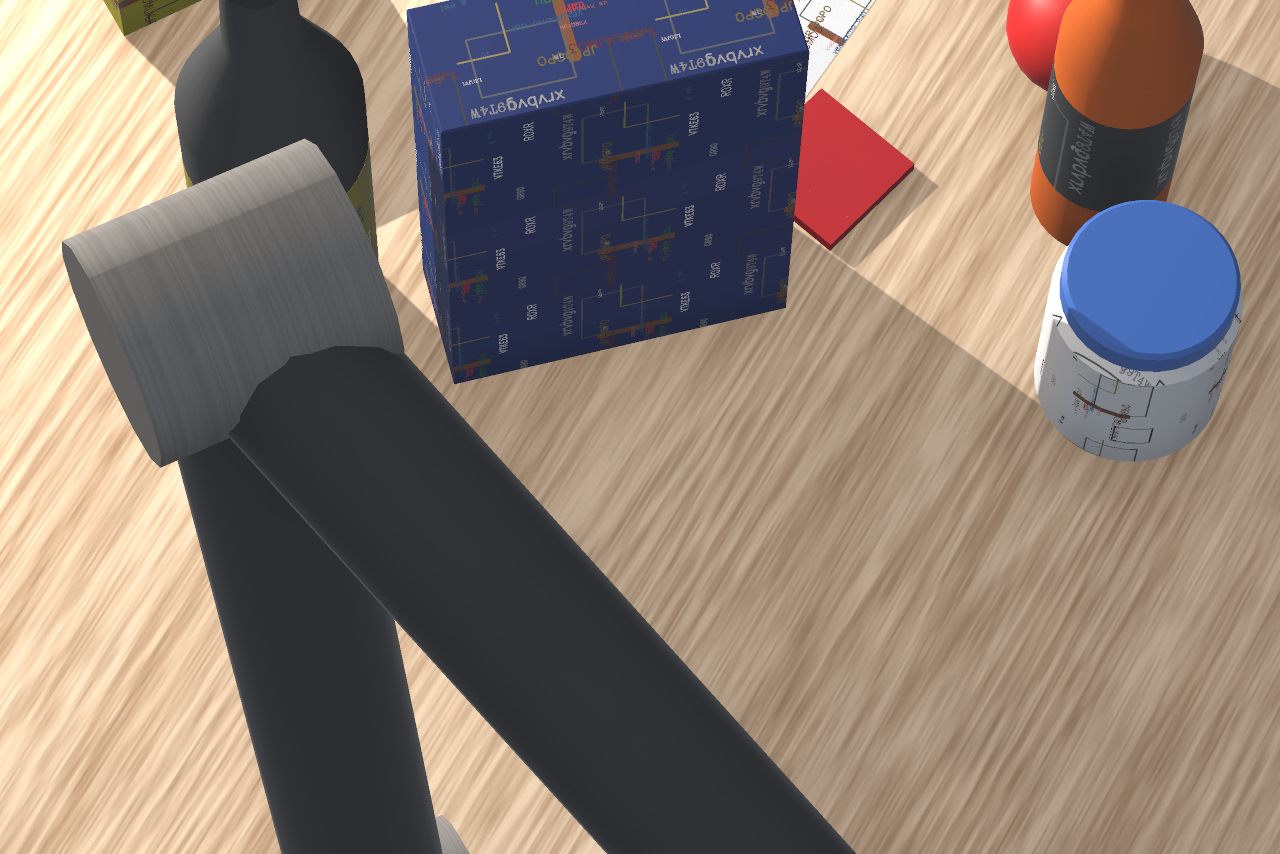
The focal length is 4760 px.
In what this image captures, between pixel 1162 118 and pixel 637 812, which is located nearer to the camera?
pixel 637 812

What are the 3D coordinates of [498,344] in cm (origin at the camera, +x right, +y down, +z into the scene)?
(-6.0, -3.5, 202.4)

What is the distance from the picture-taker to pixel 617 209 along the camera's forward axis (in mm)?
1939

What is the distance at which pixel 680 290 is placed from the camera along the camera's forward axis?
2.022 m

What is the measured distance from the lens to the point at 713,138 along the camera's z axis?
190.4 cm

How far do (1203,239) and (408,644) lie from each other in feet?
1.222

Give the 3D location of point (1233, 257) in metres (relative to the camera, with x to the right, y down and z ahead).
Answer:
(0.245, -0.070, 1.966)

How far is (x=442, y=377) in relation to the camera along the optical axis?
2.050 meters

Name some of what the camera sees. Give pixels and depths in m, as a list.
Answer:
- box (602, 170): 1.904 m
- jar (1138, 331): 1.950 m

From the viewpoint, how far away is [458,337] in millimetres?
2008

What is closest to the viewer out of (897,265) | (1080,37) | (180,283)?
(180,283)

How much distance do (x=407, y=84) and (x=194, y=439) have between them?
2.449 feet

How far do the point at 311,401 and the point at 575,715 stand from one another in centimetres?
11.9

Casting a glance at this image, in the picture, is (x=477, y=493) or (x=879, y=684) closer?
(x=477, y=493)

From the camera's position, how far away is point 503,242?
76.33 inches

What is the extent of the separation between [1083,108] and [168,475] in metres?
0.418

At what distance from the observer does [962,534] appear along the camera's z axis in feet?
6.636

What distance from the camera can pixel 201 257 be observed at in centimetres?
136.7
